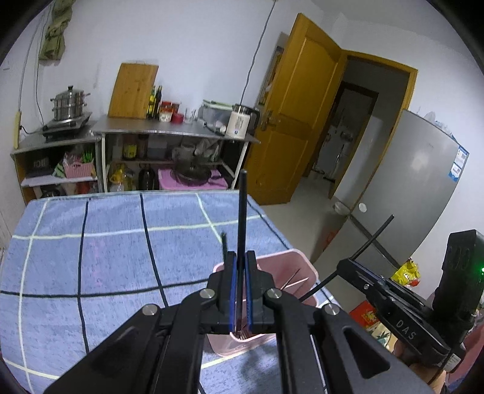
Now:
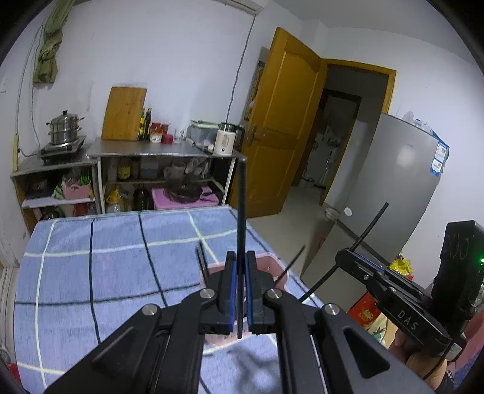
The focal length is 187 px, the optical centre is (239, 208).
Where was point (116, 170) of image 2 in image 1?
[122, 149]
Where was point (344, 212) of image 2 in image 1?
[358, 208]
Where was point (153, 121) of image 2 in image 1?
[163, 100]
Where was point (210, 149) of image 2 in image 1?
[222, 131]
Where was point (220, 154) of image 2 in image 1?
[232, 136]
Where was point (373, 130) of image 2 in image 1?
[388, 128]
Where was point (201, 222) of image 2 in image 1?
[210, 206]
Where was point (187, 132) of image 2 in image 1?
[199, 112]
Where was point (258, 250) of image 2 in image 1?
[273, 243]
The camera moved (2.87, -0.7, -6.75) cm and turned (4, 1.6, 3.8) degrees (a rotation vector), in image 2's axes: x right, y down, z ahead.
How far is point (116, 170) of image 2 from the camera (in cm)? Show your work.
In image 1: (122, 149)
Lens distortion: too large to triangulate
Depth ≈ 124.1 cm
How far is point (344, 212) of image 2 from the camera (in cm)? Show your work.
In image 1: (358, 208)
Lens distortion: too large to triangulate
Depth ≈ 107.2 cm
